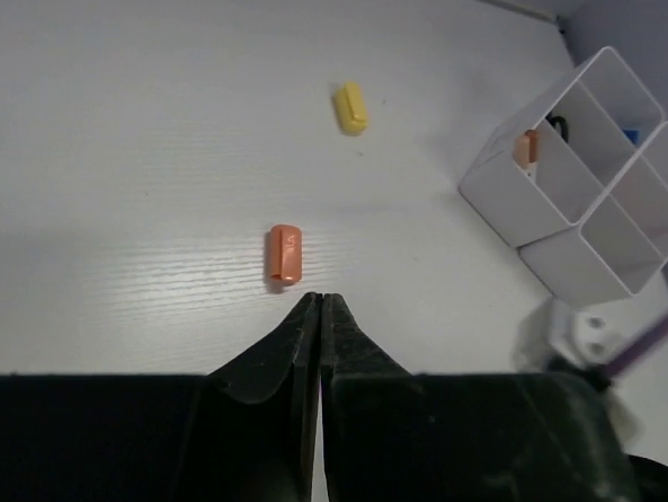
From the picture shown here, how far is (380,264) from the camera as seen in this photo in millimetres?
365

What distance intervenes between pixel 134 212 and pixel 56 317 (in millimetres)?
77

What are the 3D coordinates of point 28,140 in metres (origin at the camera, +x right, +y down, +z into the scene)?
(-0.185, -0.067, 0.266)

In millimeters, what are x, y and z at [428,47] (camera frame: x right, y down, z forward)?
(107, -230, 496)

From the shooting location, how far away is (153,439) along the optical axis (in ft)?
0.104

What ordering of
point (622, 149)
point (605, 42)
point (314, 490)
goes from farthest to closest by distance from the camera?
point (605, 42) > point (622, 149) > point (314, 490)

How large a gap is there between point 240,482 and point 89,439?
2.2 centimetres

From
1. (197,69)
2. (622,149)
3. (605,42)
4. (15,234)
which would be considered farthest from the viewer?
(605,42)

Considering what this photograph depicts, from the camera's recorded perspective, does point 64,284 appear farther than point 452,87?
No

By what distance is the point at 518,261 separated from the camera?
0.452 metres

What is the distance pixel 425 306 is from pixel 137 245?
228 millimetres

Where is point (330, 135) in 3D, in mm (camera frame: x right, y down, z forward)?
(-3, -100, 384)

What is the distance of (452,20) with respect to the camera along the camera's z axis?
1.772ft

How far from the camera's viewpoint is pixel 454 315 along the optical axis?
387mm

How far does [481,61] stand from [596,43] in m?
0.316

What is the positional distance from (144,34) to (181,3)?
0.160 ft

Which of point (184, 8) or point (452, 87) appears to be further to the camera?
point (452, 87)

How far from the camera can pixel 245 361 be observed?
8.7 centimetres

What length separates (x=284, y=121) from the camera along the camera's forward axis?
365mm

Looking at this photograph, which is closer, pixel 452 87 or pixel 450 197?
pixel 450 197

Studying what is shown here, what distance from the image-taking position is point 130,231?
27.8 cm

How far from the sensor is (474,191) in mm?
430

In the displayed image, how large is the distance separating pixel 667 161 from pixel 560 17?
427 millimetres
